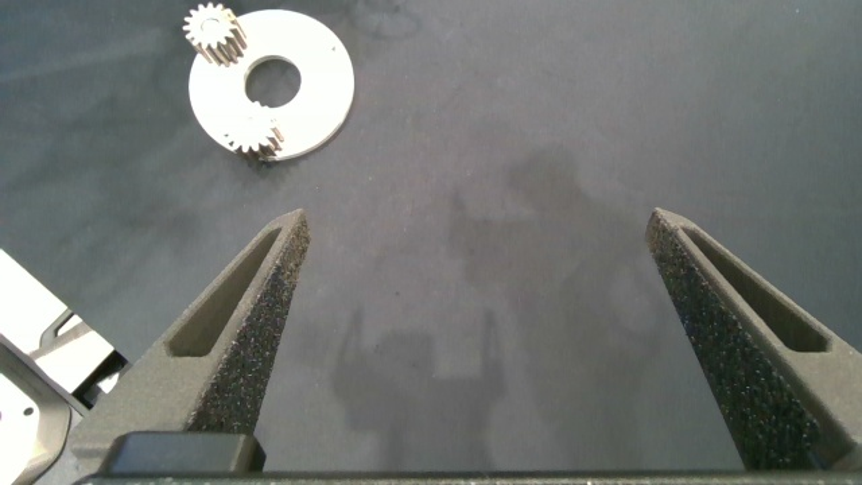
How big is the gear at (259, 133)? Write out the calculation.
Physical size ≈ 4.1 cm
Endpoints: (241, 155), (274, 118)
Size in the image = √((274 - 241)² + (155 - 118)²) = 50 px
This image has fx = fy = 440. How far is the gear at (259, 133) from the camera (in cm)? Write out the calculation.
Distance = focal length · physical size / size in the image = 440 · 4.1 / 50 = 36.1 cm
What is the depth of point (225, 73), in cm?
37.3
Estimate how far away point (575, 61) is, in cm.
40.3
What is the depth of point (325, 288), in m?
0.354
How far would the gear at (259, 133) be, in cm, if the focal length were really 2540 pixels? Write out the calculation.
Distance = focal length · physical size / size in the image = 2540 · 4.1 / 50 = 208.3 cm
